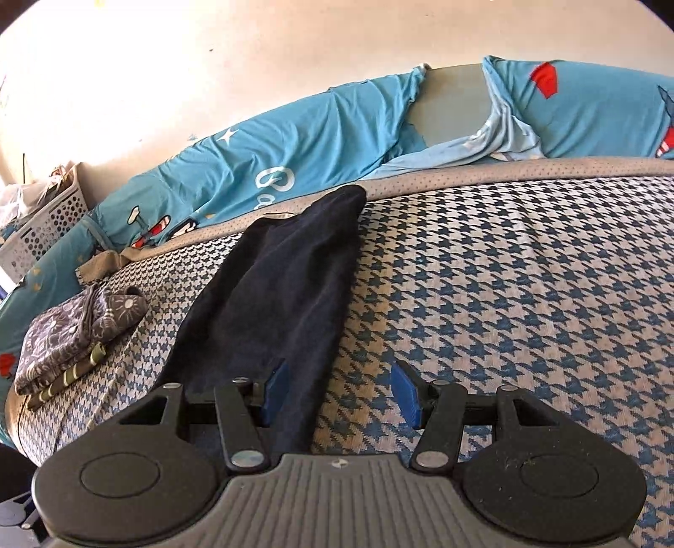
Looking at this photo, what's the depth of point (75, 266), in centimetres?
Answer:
Roughly 59.1 centimetres.
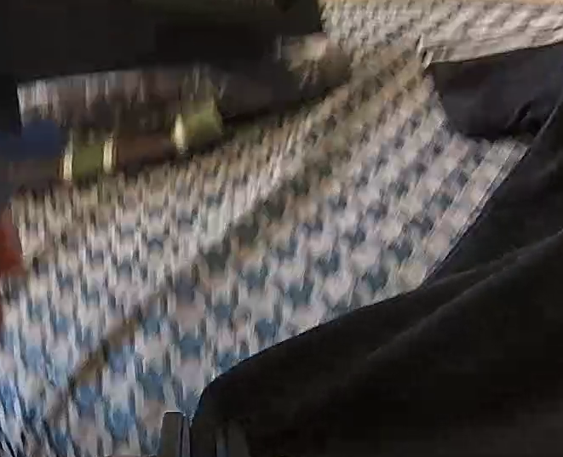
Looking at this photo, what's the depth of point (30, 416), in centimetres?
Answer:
Roughly 24.4 centimetres.
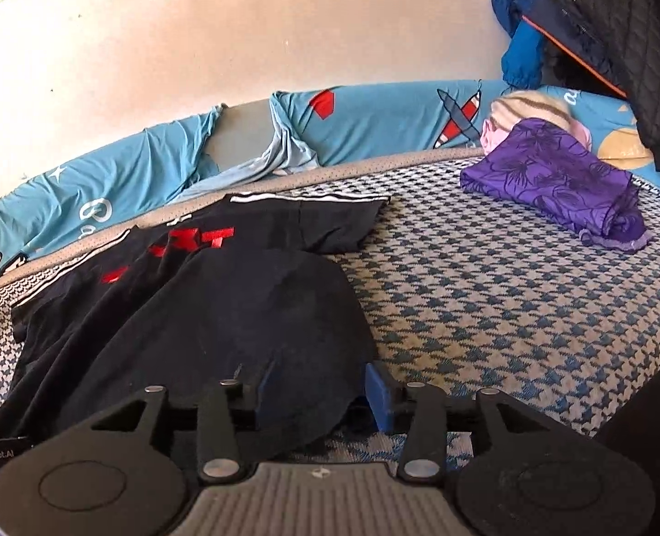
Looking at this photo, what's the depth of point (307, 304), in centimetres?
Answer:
Roughly 27.2 centimetres.
